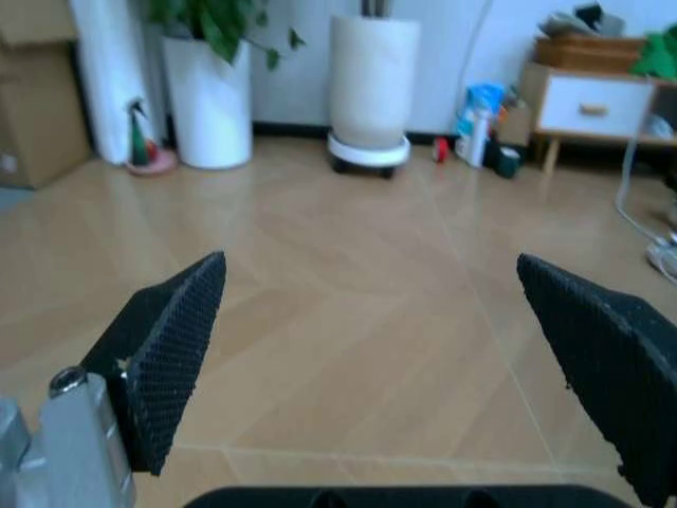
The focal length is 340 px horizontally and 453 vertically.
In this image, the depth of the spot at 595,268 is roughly 114.6 cm.
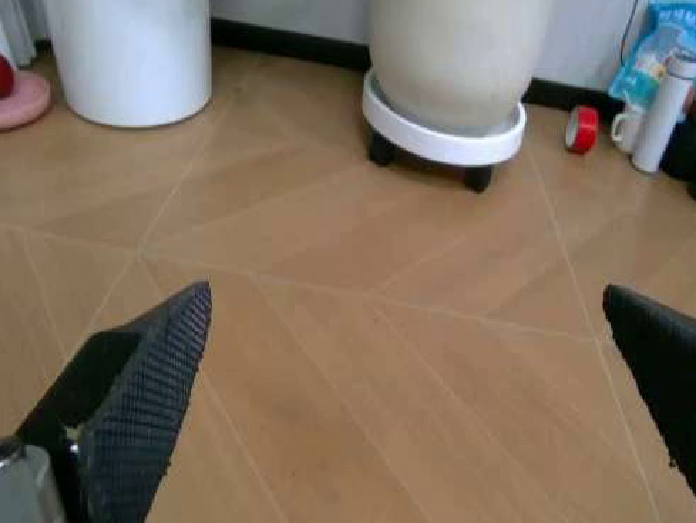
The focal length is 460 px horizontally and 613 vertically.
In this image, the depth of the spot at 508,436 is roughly 64.2 cm.
